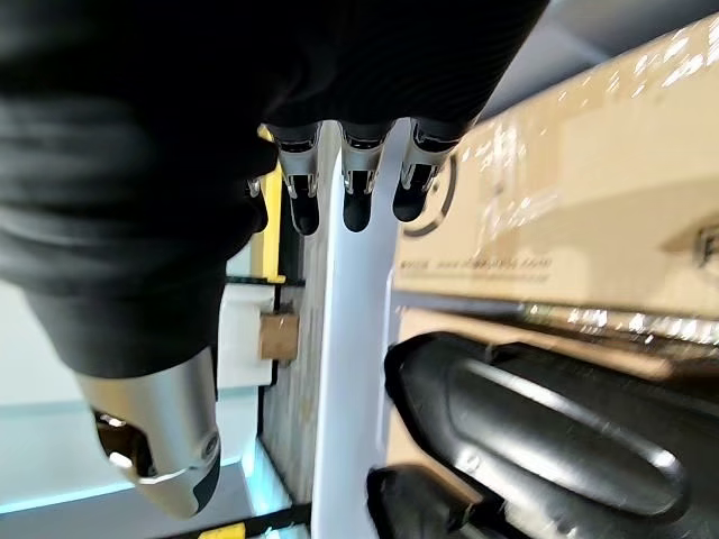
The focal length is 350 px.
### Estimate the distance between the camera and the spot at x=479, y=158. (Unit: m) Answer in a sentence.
The camera is 0.278m from the spot at x=479, y=158.

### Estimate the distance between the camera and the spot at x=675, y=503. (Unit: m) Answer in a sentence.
The camera is 0.170m from the spot at x=675, y=503.

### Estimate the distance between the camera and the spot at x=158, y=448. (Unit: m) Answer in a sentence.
The camera is 0.076m from the spot at x=158, y=448.

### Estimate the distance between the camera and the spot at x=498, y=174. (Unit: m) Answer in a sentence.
The camera is 0.263m from the spot at x=498, y=174.

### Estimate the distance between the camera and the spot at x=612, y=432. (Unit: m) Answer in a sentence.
The camera is 0.198m from the spot at x=612, y=432.

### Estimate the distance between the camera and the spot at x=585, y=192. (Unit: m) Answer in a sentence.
The camera is 0.212m from the spot at x=585, y=192.

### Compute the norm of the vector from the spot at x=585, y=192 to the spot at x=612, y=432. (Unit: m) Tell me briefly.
About 0.138m apart.

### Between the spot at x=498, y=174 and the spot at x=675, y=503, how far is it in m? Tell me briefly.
Best guess: 0.216m.

